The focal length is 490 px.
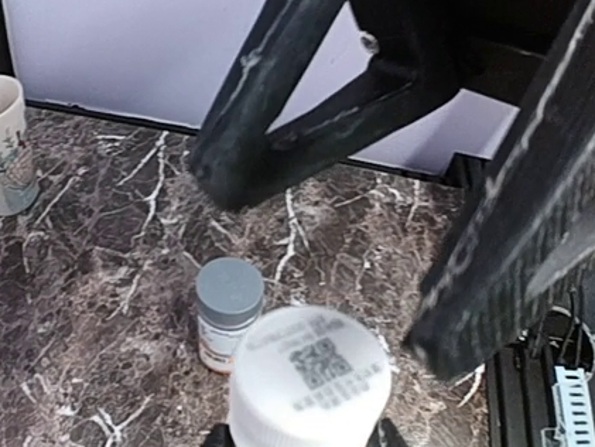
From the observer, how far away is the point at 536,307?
0.06 metres

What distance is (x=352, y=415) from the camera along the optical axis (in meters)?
0.07

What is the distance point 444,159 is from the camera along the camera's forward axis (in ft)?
2.31

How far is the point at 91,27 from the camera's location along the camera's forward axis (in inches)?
23.97

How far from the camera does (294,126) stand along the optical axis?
0.10 meters

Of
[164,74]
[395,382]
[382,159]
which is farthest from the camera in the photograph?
[382,159]

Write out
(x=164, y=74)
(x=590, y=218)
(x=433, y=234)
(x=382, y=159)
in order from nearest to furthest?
(x=590, y=218), (x=433, y=234), (x=164, y=74), (x=382, y=159)

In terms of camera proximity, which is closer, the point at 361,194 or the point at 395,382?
the point at 395,382

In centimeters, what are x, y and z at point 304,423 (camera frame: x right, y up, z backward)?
(0.1, -2.9, -6.7)

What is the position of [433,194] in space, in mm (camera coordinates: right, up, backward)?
(178, 37, -621)

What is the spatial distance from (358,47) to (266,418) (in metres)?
0.59

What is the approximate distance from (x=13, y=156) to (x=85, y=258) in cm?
13.2

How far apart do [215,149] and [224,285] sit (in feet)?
0.92

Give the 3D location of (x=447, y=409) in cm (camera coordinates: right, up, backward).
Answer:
(14.0, -17.6, -42.1)

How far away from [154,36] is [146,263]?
325mm

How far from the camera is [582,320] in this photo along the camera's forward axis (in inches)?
19.76

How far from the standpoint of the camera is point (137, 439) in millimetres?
365

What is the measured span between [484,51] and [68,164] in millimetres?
561

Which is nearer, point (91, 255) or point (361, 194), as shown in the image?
point (91, 255)

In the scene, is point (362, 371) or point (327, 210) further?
point (327, 210)

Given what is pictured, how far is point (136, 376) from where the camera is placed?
1.320 ft

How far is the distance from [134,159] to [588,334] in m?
0.59

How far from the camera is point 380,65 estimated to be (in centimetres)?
12.0
